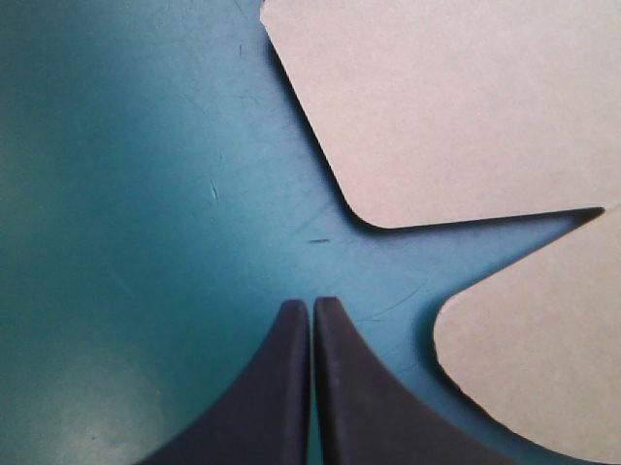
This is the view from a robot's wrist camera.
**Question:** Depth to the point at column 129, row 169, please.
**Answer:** 21.5 centimeters

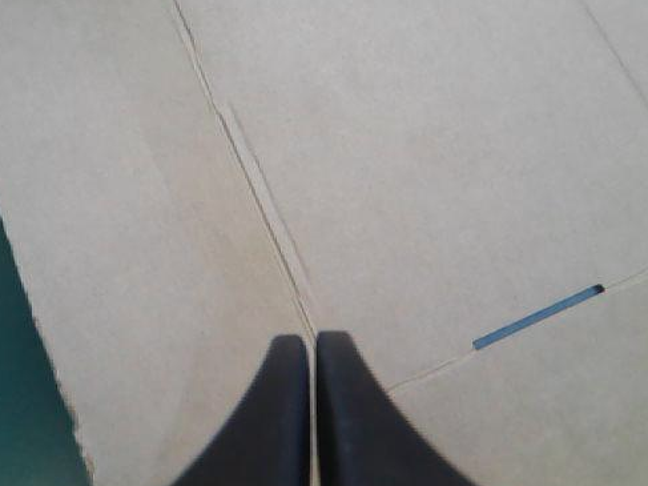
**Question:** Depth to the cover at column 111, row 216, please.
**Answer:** 28.7 centimeters

